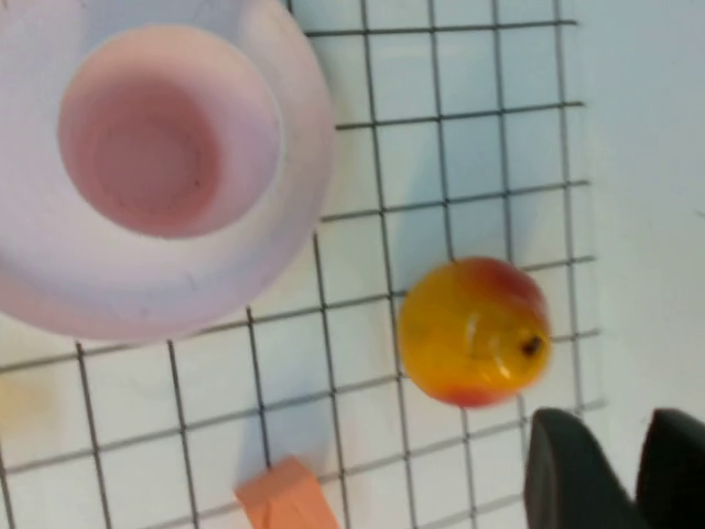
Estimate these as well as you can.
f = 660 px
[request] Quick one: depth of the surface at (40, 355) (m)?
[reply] 0.347 m
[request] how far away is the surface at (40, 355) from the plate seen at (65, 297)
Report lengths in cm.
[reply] 3.3 cm
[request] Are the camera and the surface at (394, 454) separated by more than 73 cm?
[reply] no
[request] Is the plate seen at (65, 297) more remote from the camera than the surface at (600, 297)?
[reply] no
